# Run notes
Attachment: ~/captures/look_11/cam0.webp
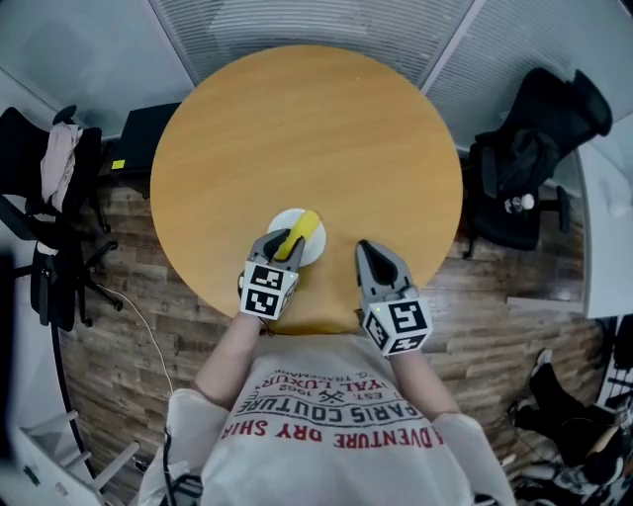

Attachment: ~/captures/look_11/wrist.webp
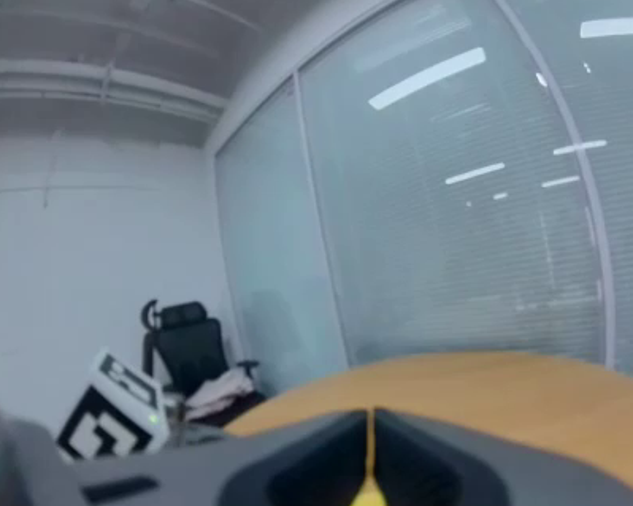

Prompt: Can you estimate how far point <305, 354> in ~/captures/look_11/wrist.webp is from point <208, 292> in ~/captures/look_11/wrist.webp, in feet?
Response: I get 3.4 feet.

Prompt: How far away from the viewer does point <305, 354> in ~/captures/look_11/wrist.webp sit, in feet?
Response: Point <305, 354> in ~/captures/look_11/wrist.webp sits about 4.3 feet away.

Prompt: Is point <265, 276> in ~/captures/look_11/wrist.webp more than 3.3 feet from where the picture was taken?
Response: yes

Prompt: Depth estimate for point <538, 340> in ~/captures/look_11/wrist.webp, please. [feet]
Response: Roughly 1.7 feet from the viewpoint.

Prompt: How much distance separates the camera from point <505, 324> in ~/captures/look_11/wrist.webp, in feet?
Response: Maybe 2.0 feet.

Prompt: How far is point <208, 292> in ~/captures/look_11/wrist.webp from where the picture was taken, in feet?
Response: 6.3 feet.

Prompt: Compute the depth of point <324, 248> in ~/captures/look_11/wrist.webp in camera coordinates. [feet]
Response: 3.8 feet, roughly.

